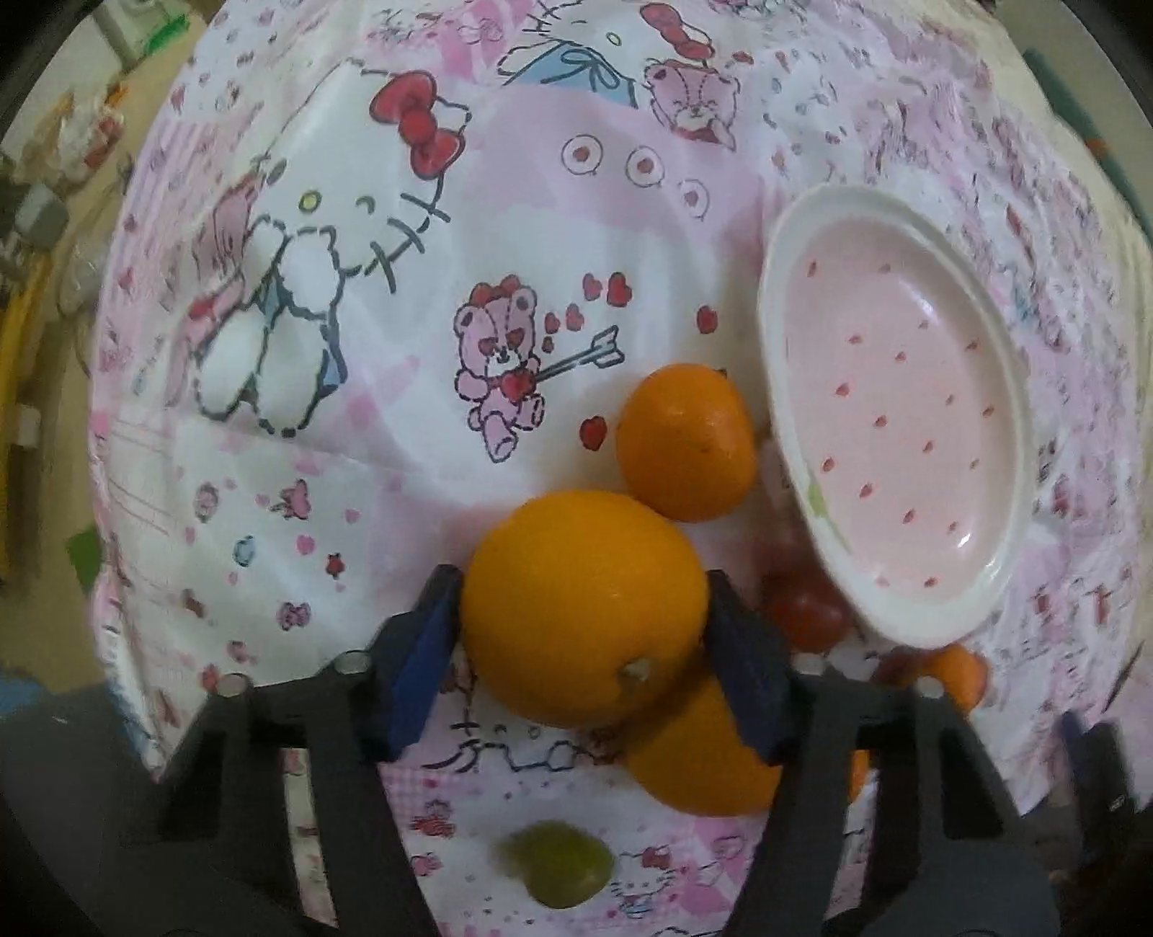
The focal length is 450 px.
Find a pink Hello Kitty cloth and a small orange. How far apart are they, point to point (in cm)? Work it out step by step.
Pink Hello Kitty cloth: at (406, 251), depth ~ 11.3 cm
Small orange: at (686, 447), depth ~ 10.8 cm
Gap in the image plane ~ 9.7 cm
Depth gap = 11.3 - 10.8 = 0.5 cm
Total distance = sqrt(gap in the image plane**2 + depth gap**2) = sqrt(9.7**2 + 0.5**2) = 9.7 cm
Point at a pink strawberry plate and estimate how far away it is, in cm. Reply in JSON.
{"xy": [898, 404], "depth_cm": 16.1}
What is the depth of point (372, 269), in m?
0.109
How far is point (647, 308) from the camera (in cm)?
13.3
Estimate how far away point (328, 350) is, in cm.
10.2
